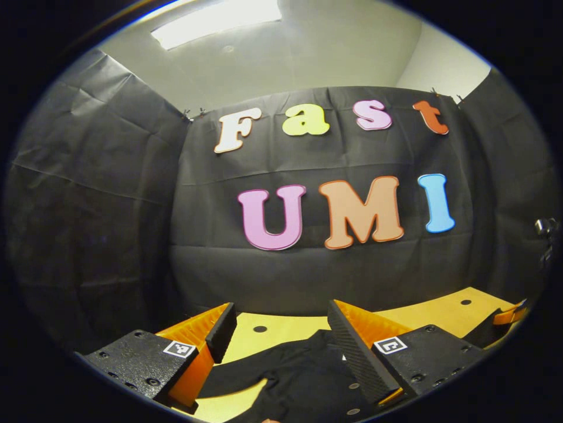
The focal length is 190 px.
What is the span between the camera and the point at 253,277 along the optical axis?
713 millimetres

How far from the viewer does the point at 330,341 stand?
404 millimetres

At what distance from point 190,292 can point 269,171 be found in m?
0.782

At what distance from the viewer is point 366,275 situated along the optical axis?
2.060ft

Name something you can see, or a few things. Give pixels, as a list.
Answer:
- sleeve (233, 382)
- garment (304, 376)
- desk (456, 314)

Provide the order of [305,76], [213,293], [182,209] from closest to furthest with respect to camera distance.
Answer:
[213,293] → [182,209] → [305,76]

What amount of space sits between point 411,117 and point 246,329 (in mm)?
1330

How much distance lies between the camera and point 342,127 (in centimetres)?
76.1

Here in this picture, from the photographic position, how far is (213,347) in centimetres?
7.8

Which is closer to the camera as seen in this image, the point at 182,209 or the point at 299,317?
the point at 299,317

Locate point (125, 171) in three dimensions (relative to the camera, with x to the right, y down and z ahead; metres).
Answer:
(-0.653, -0.191, 0.554)

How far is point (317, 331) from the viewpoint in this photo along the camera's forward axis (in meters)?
0.470

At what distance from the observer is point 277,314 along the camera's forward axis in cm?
68.9

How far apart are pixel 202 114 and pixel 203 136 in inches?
10.74

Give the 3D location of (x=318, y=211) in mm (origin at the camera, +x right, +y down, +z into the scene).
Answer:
(143, -1, 700)

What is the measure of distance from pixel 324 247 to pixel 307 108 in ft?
2.573

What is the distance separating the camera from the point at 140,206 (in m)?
0.647

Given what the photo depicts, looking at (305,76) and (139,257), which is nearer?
(139,257)
